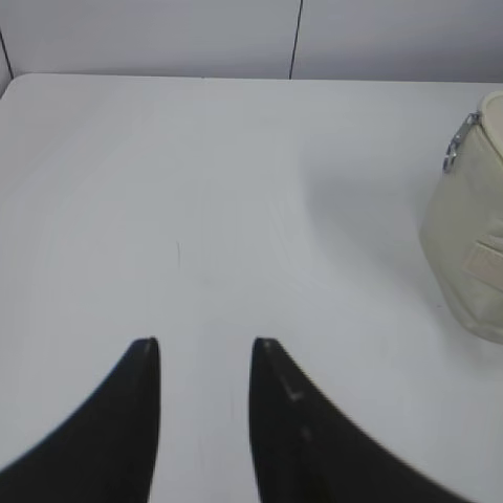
> left or right of the gripper, the bag at pixel column 486, row 263?
Right
> Project the fingertip-to-bag at pixel column 486, row 263 vector onto the approach axis: how long is it (centimetres)?
24 centimetres
